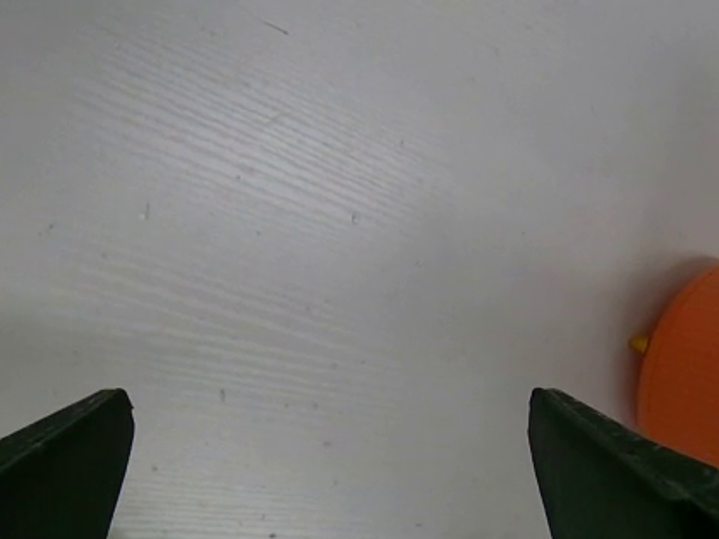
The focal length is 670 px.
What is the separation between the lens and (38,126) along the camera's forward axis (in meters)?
0.23

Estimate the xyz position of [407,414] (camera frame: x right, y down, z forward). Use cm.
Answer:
(2.3, 7.0, 32.1)

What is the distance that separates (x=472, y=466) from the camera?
345mm

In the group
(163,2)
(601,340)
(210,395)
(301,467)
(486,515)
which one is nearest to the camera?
(163,2)

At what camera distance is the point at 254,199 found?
0.897ft

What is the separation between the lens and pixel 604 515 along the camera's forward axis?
0.339 feet

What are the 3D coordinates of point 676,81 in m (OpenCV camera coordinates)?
(0.174, -0.103, 0.379)

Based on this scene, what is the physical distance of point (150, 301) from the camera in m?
0.26

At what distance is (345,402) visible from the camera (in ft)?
1.00

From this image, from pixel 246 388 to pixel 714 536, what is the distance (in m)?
0.23

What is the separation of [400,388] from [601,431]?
210 mm

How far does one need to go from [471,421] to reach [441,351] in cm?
4.4

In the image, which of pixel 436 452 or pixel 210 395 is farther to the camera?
pixel 436 452

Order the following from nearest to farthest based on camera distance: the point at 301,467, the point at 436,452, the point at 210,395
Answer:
the point at 210,395, the point at 301,467, the point at 436,452

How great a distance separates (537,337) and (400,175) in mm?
120

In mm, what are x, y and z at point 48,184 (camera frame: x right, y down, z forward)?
(-109, -30, 237)

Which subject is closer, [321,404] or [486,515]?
[321,404]

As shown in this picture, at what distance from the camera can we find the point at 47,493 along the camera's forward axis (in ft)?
0.35

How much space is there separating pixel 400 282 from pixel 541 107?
4.45 inches

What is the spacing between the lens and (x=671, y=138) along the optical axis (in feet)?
1.26

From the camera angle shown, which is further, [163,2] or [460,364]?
[460,364]

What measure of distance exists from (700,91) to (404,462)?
267 millimetres

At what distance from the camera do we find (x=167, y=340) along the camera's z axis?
0.26 metres
